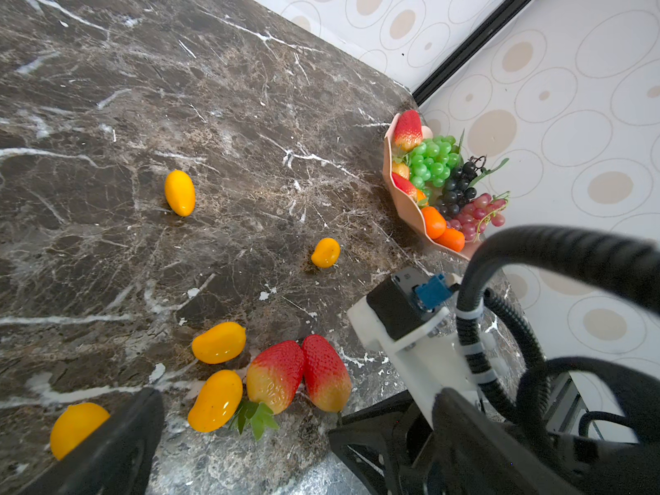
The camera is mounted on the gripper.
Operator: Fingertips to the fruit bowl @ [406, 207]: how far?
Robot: The gap is 33.2 centimeters.
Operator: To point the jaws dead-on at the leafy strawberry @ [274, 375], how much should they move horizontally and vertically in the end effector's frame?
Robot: Move 1.5 centimeters left and 8.1 centimeters down.
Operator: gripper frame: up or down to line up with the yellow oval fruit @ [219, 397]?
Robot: The gripper should go down.
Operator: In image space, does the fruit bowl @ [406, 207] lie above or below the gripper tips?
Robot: The fruit bowl @ [406, 207] appears above the gripper tips in the image.
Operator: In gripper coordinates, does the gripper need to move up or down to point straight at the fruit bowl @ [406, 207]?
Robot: Go down.
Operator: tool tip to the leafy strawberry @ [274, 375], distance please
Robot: Distance is 11.5 centimeters.
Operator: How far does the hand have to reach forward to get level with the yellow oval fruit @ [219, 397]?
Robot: 6.4 centimeters along the approach axis.
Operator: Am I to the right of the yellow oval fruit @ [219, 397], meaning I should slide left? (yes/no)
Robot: Yes
